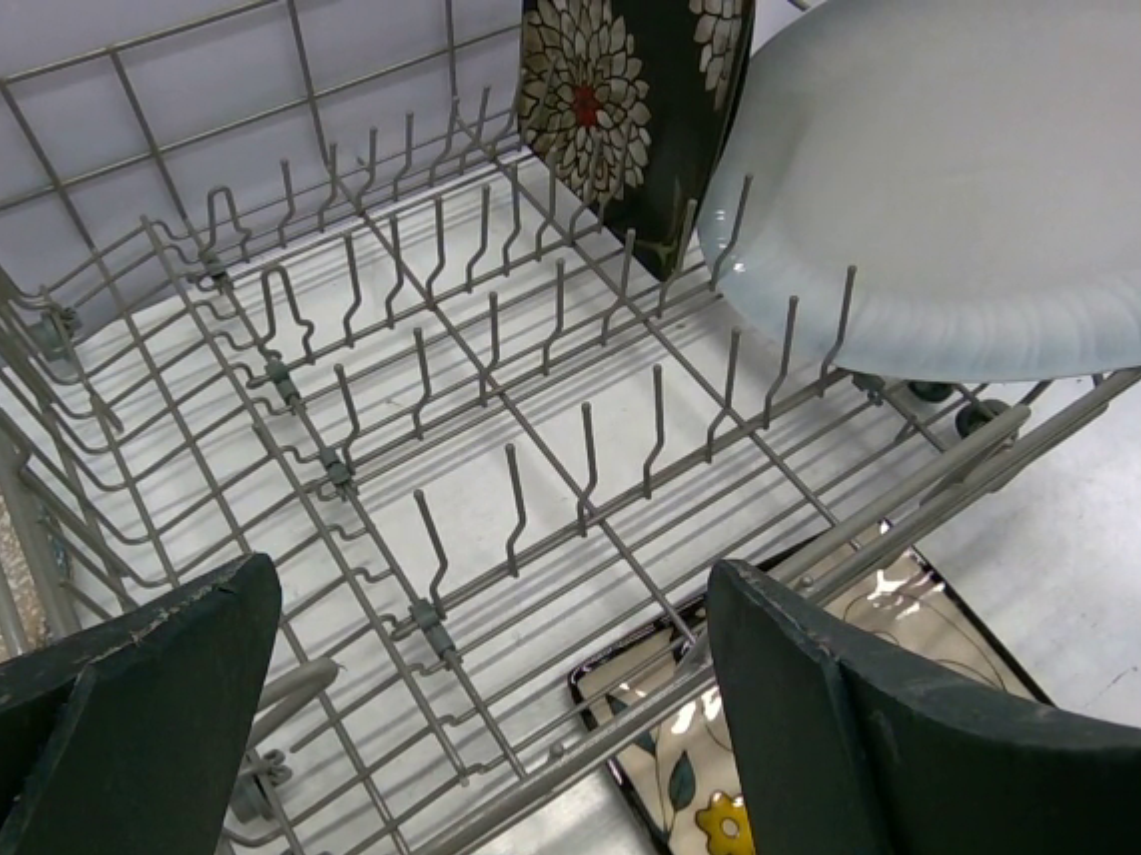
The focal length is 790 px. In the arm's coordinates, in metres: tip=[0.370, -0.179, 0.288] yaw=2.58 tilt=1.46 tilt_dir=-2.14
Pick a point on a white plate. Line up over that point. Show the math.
White plate: pixel (968, 150)
Where the gripper would land: (500, 829)
Gap right in the image ≈ 0.223 m
Gap up in the image ≈ 0.274 m
Image right, in the arm's axes = (cos(yaw), sin(yaw)) = (cos(2.58), sin(2.58)) = (-0.846, 0.533)
Image up, in the arm's axes = (-sin(yaw), cos(yaw)) = (-0.533, -0.846)
Move = gap right · image right + gap up · image up = 0.223 · (-0.846, 0.533) + 0.274 · (-0.533, -0.846) = (-0.335, -0.113) m
Target = tip + move = (0.370, -0.179) + (-0.335, -0.113) = (0.035, -0.292) m
Distance to move = √((-0.335)² + (-0.113)²) = 0.354 m
Lined up before moving (within 0.02 m)? 0.354 ≥ 0.02, so no
